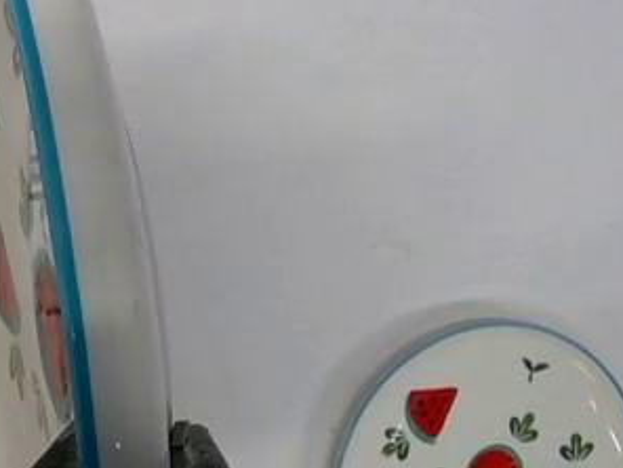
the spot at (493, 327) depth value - 50.9 cm.
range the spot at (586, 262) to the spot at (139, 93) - 29.4 cm.
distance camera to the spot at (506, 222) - 52.7 cm.
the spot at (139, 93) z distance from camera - 44.9 cm.
